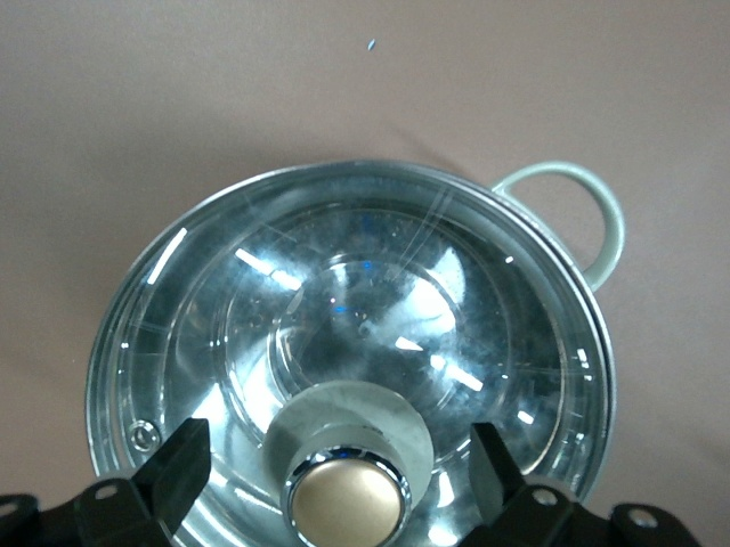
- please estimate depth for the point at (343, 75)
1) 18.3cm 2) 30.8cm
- 2
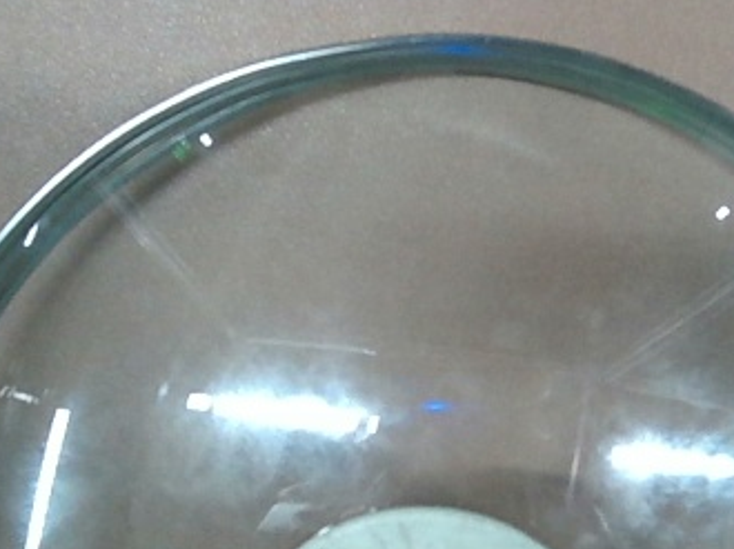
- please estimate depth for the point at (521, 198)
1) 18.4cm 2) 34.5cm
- 1
